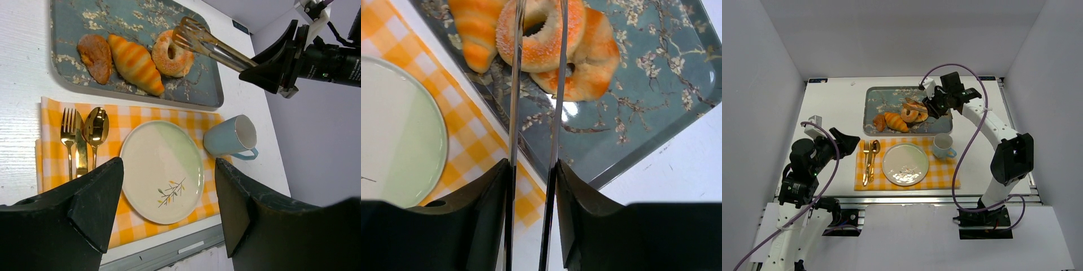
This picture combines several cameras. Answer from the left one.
The croissant near (136, 62) — how long is it, in inches?

Best guess, 5.1 inches.

Along whichever side is longest, how long is the blue cup near (234, 136), in inches?

Somewhere around 5.0 inches.

Edge to edge, how wide is the small brown bread near (94, 54), in inches?

Something like 2.3 inches.

To grasp the blue cup near (234, 136), what opening width is needed, in inches?

Around 3.4 inches across.

How wide should I open the fingers to get around the croissant near (136, 62), in inches?

It's about 2.9 inches across.

In this picture, how far from the camera is the blue cup near (234, 136), in inches?

Approximately 18.9 inches.

From end to end, how long is the small brown bread near (94, 54), in inches?

It's 3.6 inches long.

